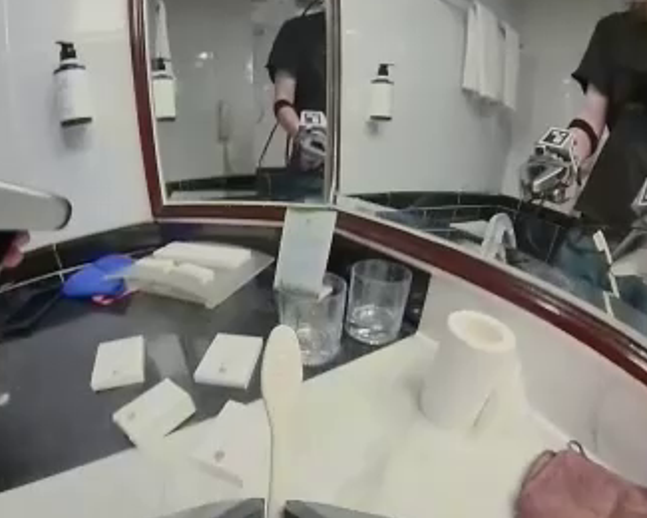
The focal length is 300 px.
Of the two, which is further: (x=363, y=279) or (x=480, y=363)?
(x=363, y=279)

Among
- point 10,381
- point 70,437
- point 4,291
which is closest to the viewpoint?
point 70,437

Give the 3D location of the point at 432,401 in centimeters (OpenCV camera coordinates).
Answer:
(11.2, 13.4, 26.8)

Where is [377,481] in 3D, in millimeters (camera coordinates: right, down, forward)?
(51, 180, 205)

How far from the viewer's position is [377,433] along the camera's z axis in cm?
25.4

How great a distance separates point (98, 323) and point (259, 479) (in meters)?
0.379

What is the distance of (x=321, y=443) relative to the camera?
237 millimetres

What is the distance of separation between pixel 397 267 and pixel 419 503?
28.9 cm

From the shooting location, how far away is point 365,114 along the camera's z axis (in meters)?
0.915

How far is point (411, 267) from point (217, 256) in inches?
13.21

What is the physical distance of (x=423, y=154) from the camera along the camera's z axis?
1.124 meters

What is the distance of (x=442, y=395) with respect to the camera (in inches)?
10.17

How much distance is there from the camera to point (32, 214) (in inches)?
5.60

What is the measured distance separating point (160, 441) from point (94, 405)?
10.5 cm

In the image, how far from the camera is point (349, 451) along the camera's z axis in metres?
0.231

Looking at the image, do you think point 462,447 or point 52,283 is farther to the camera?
point 52,283

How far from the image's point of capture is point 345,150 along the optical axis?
0.912m
